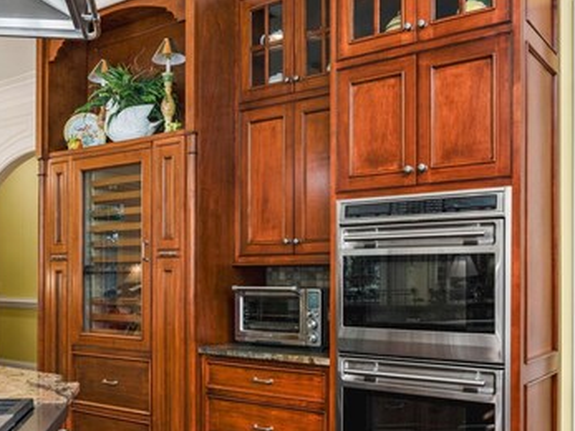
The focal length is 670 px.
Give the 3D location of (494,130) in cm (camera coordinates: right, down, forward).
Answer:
(77, -31, 259)

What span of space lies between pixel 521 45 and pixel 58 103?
2708 millimetres

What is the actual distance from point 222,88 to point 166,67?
407 mm

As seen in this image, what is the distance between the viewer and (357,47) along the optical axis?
2.94 m

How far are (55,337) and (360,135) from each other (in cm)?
217

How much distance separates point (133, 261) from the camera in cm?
357

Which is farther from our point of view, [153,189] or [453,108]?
[153,189]

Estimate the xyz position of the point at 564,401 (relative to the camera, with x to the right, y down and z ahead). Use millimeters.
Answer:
(1187, 805, 2909)

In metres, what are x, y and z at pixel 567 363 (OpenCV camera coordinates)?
(1.20, 0.64, 2.91)

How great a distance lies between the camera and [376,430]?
2.71m

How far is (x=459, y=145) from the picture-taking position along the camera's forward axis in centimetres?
266

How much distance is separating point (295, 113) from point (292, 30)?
44cm

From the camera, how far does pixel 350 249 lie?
112 inches

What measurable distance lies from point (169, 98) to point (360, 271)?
146cm

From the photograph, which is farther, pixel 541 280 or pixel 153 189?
pixel 153 189

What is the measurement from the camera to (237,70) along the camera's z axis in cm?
364

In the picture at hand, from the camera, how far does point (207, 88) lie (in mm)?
3443

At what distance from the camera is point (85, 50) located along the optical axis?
430cm

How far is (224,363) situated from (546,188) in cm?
164

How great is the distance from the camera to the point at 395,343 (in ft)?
8.83

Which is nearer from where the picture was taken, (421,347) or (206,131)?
(421,347)
